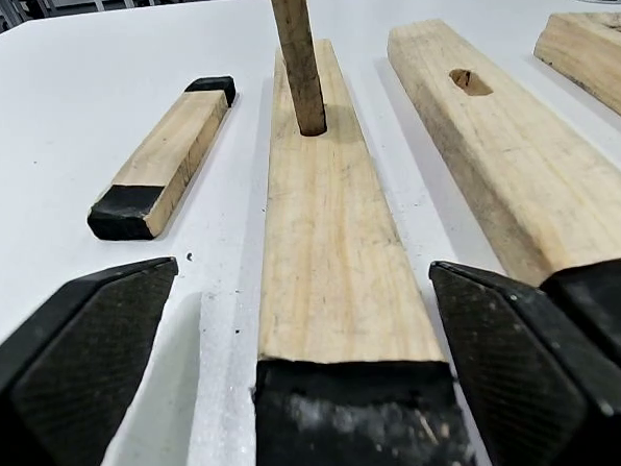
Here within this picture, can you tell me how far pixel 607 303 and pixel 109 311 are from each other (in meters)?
0.107

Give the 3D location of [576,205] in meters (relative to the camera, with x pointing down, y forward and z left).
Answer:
(-0.008, 0.090, -0.075)

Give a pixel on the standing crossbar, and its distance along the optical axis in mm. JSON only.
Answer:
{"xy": [297, 58], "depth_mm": 110}

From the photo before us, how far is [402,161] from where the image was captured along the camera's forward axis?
151 millimetres

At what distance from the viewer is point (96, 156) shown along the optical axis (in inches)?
6.83

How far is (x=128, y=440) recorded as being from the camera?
3.03 inches

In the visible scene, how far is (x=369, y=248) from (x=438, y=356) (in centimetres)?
3.2

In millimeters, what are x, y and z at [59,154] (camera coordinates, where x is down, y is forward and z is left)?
(-43, 178, 139)

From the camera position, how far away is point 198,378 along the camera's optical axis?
8.7cm

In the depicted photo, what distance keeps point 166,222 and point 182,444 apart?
0.086 meters

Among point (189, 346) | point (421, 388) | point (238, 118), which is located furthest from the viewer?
point (238, 118)

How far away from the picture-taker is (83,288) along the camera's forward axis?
0.066 metres

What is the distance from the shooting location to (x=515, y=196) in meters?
0.096

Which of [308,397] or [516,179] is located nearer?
[308,397]

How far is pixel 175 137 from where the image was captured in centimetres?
15.9

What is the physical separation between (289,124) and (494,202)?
0.086 m

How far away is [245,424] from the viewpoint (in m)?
0.080

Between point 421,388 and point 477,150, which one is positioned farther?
point 477,150
